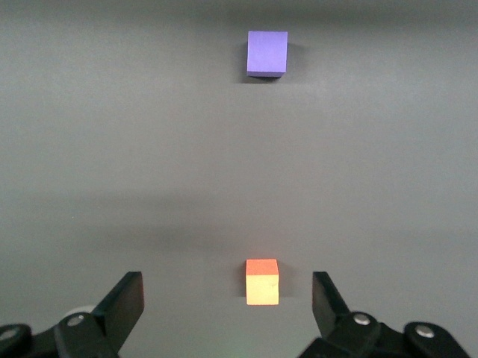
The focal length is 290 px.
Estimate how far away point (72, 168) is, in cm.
56.0
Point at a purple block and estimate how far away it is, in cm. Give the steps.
Location: (266, 45)
Edge pixels: (248, 54), (286, 54)
Span in the image = 286 − 248 = 38 px
Real span ≈ 6.0 cm
Distance = focal length × real span ÷ span in the image = 290 × 6.0 ÷ 38 = 45.8 cm
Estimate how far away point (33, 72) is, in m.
0.524
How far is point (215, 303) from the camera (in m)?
0.614
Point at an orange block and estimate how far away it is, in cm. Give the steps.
Location: (261, 270)
Edge pixels: (262, 259), (262, 304)
Span in the image = 304 − 259 = 45 px
Real span ≈ 8.5 cm
Distance = focal length × real span ÷ span in the image = 290 × 8.5 ÷ 45 = 54.8 cm
